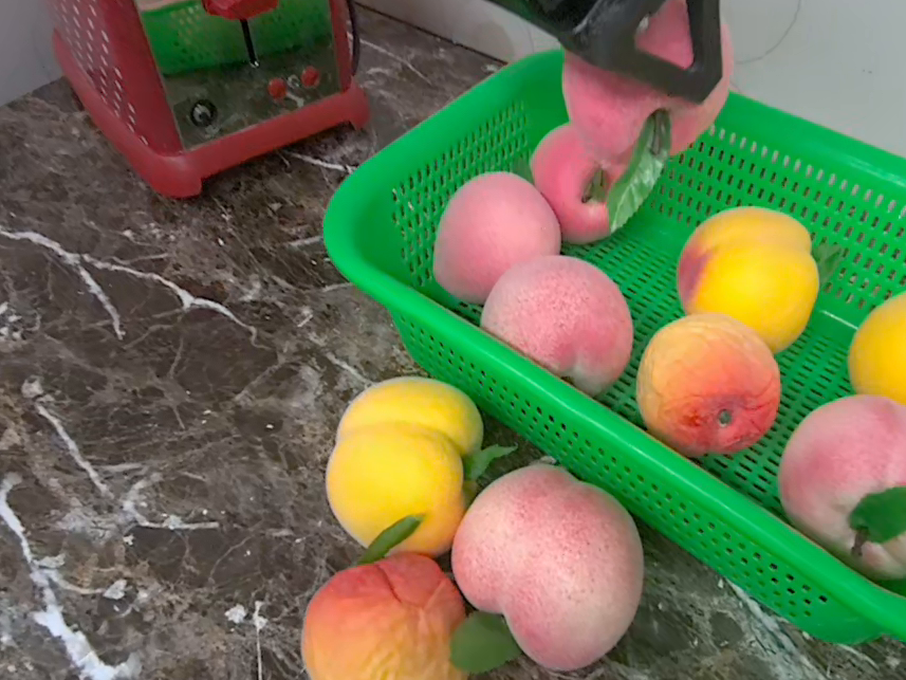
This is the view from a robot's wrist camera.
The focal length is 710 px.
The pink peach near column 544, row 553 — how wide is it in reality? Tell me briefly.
It's about 8.0 centimeters across.
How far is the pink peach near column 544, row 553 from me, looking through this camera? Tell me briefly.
Estimated at 28.8 centimeters.
